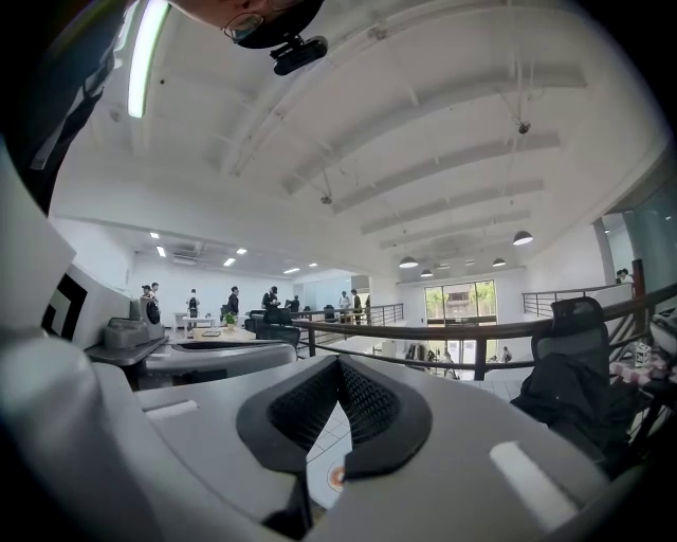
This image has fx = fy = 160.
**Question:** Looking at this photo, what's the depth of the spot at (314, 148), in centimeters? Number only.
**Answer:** 217

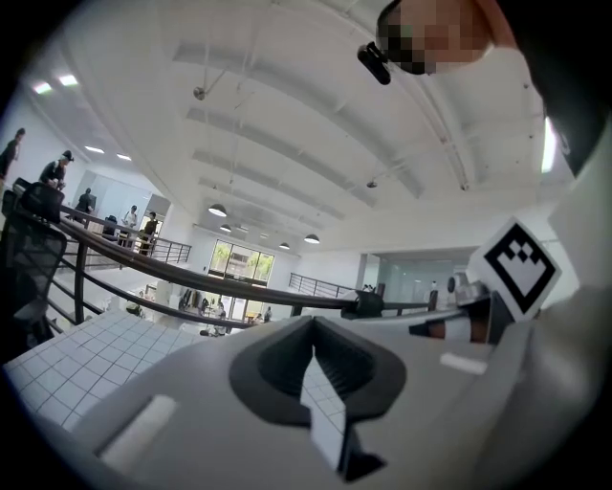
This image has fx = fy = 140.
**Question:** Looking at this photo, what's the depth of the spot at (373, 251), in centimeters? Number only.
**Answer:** 415

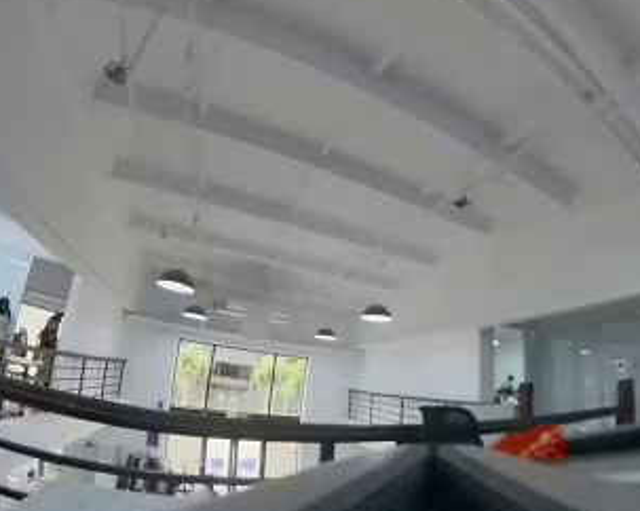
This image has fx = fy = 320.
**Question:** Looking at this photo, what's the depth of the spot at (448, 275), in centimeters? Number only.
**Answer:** 527

